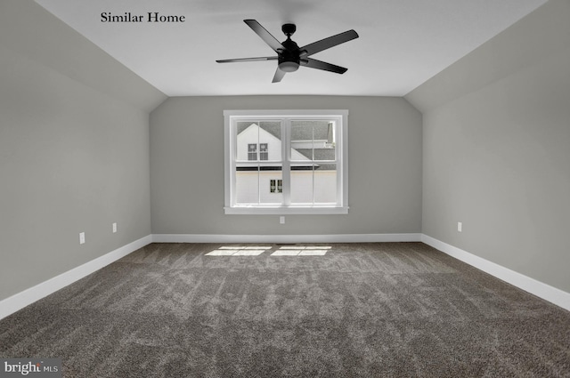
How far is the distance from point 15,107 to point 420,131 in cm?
530

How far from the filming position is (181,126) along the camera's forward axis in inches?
195

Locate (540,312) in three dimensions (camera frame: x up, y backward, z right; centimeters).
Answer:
(-104, -244, 213)

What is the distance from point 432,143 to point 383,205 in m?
1.26

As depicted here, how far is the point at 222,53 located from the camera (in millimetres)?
3232

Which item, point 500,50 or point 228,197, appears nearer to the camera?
point 500,50

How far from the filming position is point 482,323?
2266 mm

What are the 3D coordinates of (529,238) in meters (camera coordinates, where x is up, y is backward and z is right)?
(-0.50, -2.93, 2.46)

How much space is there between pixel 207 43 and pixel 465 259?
4127 millimetres

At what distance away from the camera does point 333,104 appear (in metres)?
4.96

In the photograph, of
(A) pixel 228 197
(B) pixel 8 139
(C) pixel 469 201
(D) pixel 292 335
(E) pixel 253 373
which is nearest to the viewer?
(E) pixel 253 373

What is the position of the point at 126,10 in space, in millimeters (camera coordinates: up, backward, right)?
(1454, -2371, -1284)

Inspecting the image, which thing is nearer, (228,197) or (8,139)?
(8,139)

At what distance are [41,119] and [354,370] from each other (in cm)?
346

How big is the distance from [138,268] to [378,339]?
2.98 metres

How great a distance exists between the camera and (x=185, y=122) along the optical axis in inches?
195

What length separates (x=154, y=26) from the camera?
264 cm

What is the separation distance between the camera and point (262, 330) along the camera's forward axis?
2.17 meters

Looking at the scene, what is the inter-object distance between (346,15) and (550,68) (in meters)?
1.93

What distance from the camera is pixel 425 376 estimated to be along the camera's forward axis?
166 cm

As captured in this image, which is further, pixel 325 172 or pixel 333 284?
pixel 325 172

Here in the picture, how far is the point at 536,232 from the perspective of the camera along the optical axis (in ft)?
9.35

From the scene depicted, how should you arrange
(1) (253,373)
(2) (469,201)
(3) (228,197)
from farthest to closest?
(3) (228,197) → (2) (469,201) → (1) (253,373)
